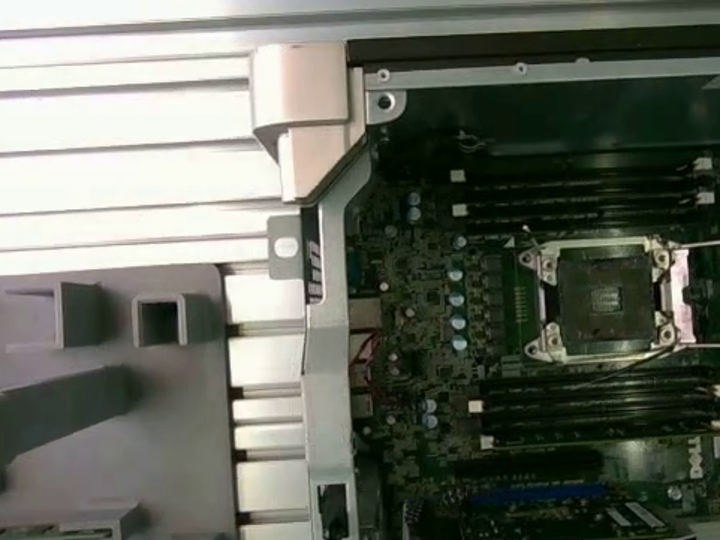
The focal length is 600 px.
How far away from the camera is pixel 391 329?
35.8cm

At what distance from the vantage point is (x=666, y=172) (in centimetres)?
35.3

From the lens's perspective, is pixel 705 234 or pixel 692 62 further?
pixel 705 234

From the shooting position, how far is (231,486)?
37.2 centimetres

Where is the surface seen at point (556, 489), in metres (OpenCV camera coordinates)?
(0.119, 0.133, 0.346)

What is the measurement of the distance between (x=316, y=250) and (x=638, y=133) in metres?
0.206

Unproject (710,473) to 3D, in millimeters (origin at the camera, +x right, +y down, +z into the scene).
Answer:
(215, 125, 344)

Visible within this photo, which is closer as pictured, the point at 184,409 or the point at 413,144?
the point at 413,144

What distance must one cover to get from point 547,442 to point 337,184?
0.217 metres

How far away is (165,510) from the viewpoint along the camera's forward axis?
0.372 meters

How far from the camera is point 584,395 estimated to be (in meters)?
0.349

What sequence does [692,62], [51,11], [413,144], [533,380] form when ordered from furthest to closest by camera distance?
1. [51,11]
2. [533,380]
3. [413,144]
4. [692,62]

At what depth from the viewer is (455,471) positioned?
35.0cm

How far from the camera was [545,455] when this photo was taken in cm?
34.9

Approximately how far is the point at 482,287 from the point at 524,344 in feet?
0.141

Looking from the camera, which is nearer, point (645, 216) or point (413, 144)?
point (413, 144)

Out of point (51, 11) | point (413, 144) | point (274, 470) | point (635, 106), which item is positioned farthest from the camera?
point (51, 11)

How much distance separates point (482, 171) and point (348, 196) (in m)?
0.157

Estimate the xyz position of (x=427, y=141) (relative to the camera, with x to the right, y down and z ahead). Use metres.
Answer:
(0.037, -0.070, 0.322)

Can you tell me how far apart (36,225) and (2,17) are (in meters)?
0.138

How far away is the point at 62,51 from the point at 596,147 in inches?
13.60

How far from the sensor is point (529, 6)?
1.264 ft

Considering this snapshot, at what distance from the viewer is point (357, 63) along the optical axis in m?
0.216
